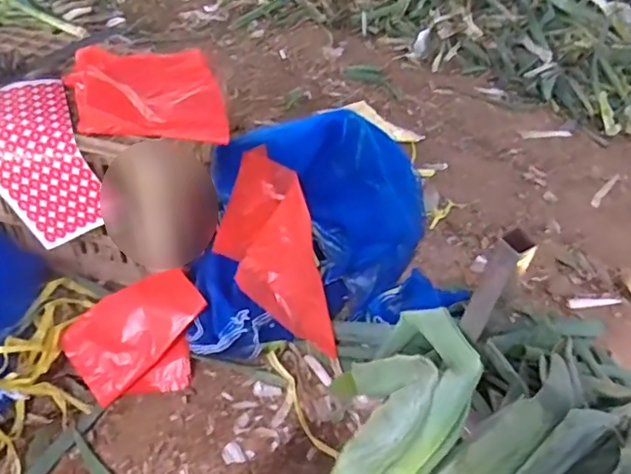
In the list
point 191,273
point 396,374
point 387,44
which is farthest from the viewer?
point 387,44

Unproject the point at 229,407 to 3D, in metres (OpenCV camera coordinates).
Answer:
(-0.134, 0.264, 0.845)

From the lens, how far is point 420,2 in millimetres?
1905

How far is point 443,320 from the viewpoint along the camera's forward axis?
1.841 feet

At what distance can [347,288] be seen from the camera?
1013 millimetres

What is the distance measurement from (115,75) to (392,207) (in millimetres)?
576

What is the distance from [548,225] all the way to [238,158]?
2.429 feet

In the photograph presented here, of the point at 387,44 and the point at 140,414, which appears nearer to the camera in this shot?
the point at 140,414

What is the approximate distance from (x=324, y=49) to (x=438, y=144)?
0.579m

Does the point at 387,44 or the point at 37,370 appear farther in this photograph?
the point at 387,44

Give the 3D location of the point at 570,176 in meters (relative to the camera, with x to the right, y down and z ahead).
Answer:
(0.652, -0.156, 1.392)

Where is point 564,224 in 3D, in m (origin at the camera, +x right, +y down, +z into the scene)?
(0.578, -0.029, 1.264)

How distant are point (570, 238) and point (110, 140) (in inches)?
39.14

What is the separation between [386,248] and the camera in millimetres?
1114

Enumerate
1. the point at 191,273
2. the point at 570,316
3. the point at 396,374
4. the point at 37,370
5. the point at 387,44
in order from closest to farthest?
the point at 396,374
the point at 37,370
the point at 191,273
the point at 570,316
the point at 387,44

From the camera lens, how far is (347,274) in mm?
1045

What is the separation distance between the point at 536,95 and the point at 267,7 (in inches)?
39.20

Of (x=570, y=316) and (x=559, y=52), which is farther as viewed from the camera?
(x=559, y=52)

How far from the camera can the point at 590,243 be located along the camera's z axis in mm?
1211

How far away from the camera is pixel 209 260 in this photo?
35.67 inches

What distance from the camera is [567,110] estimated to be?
1.610 m

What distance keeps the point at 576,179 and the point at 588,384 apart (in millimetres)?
685

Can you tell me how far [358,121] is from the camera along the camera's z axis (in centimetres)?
109.5
